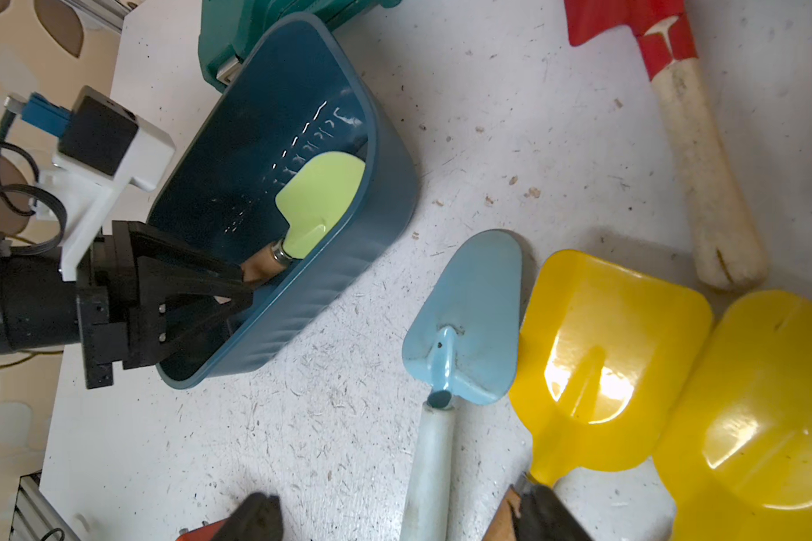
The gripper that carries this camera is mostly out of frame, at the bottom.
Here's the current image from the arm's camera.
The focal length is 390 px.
end effector proximity winner the yellow plastic scoop at (797, 463) vs the blue shovel:
The blue shovel.
